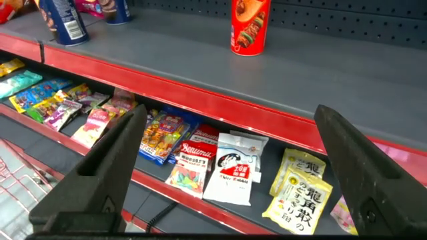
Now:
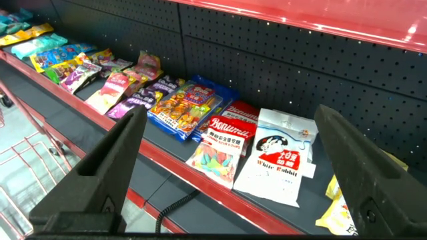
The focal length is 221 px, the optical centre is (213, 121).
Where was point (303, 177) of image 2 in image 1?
[253, 183]
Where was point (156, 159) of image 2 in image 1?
[140, 181]
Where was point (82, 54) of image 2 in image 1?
[60, 91]
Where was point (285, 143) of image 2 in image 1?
[239, 158]
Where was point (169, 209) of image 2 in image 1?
[155, 219]
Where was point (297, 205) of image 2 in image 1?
[249, 204]
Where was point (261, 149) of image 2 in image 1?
[221, 165]
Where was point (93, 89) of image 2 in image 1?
[77, 124]
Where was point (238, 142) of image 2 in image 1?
[203, 162]
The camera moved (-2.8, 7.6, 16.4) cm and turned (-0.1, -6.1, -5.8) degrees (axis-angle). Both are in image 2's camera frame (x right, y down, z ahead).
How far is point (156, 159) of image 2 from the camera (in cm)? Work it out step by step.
In image 1: (140, 181)
Lens distortion: small
Without the rotation = (140, 181) rotated by (0.1, 6.1, 5.8) degrees = (160, 173)
Disparity in y = 173 - 159 = 14 px
Pixels from centre = 173 - 121 = 52 px
Depth = (focal length × move down - pixels from centre × move ahead) / disparity = (221 × 7.6 - 52 × 16.4) / 14 = (1679.6 - 852.8) / 14 = 826.8 / 14 = 59.1 cm
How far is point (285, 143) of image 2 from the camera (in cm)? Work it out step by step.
In image 1: (239, 158)
Lens distortion: small
Without the rotation = (239, 158) rotated by (0.1, 6.1, 5.8) degrees = (259, 162)
Disparity in x = 259 - 285 = -26 px
Pixels from centre = 259 - 213 = 46 px
Depth = (focal length × move right - pixels from centre × move ahead) / disparity = (221 × (-2.8) - 46 × 16.4) / (-26) = (-618.8 - 754.4) / (-26) = -1373.2 / (-26) = 52.8 cm
